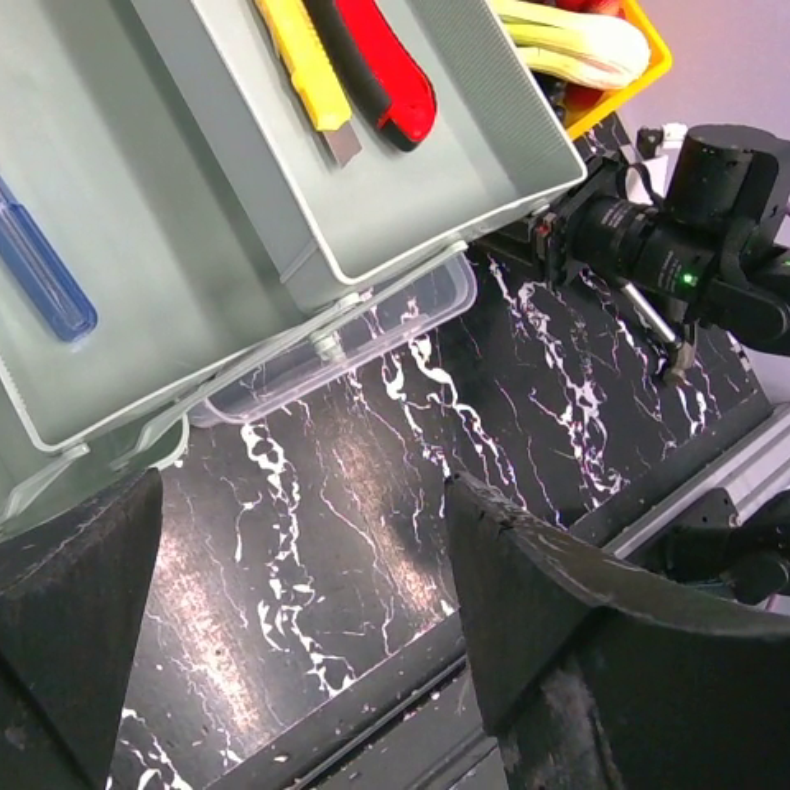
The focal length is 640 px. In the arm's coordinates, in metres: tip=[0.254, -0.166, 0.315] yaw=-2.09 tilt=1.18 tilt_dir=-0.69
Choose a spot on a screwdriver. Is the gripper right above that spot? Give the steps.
Screwdriver: at (7, 223)
Where the gripper would land: (122, 547)
Error right in the picture ≈ -0.083 m
Error up in the picture ≈ 0.136 m
Picture right, in the arm's axes = (cos(yaw), sin(yaw)) = (cos(-2.09), sin(-2.09)) = (-0.496, -0.868)
Picture up, in the arm's axes = (-sin(yaw), cos(yaw)) = (0.868, -0.496)
Move = error right · picture right + error up · picture up = -0.083 · (-0.496, -0.868) + 0.136 · (0.868, -0.496) = (0.159, 0.005) m
Goal = tip + move = (0.254, -0.166) + (0.159, 0.005) = (0.413, -0.161) m
Distance to move = √(0.159² + 0.005²) = 0.159 m
Lined up (within 0.02 m)? 0.159 ≥ 0.02, so no
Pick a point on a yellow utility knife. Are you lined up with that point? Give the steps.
Yellow utility knife: at (303, 56)
Where the gripper would land: (122, 547)
Error right in the picture ≈ 0.037 m
Error up in the picture ≈ 0.222 m
Picture right, in the arm's axes = (cos(yaw), sin(yaw)) = (cos(-2.09), sin(-2.09)) = (-0.496, -0.868)
Picture up, in the arm's axes = (-sin(yaw), cos(yaw)) = (0.868, -0.496)
Move = error right · picture right + error up · picture up = 0.037 · (-0.496, -0.868) + 0.222 · (0.868, -0.496) = (0.174, -0.142) m
Goal = tip + move = (0.254, -0.166) + (0.174, -0.142) = (0.428, -0.308) m
Distance to move = √(0.174² + (-0.142)²) = 0.225 m
Lined up (within 0.02 m)? 0.225 ≥ 0.02, so no
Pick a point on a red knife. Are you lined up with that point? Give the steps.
Red knife: at (389, 86)
Where the gripper would land: (122, 547)
Error right in the picture ≈ 0.080 m
Error up in the picture ≈ 0.213 m
Picture right, in the arm's axes = (cos(yaw), sin(yaw)) = (cos(-2.09), sin(-2.09)) = (-0.496, -0.868)
Picture up, in the arm's axes = (-sin(yaw), cos(yaw)) = (0.868, -0.496)
Move = error right · picture right + error up · picture up = 0.080 · (-0.496, -0.868) + 0.213 · (0.868, -0.496) = (0.145, -0.175) m
Goal = tip + move = (0.254, -0.166) + (0.145, -0.175) = (0.399, -0.341) m
Distance to move = √(0.145² + (-0.175)²) = 0.227 m
Lined up (within 0.02 m)? 0.227 ≥ 0.02, so no
